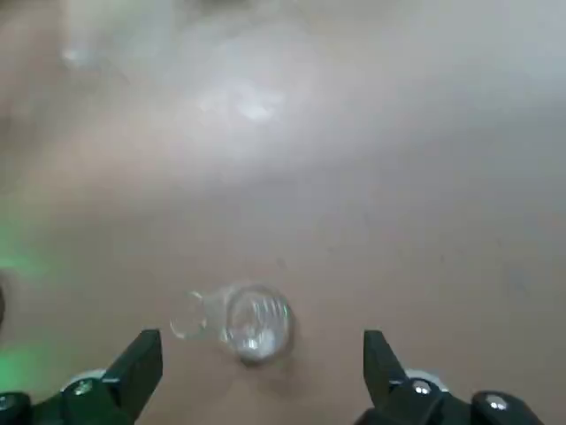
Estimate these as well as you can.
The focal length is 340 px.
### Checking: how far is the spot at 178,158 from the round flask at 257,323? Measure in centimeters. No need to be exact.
26 cm.

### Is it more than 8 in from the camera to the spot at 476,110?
Yes.

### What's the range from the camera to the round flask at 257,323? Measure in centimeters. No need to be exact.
40 cm.

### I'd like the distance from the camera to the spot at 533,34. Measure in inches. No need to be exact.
16 in.

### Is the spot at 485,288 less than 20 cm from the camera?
No.

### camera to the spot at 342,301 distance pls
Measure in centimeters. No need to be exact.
38 cm.

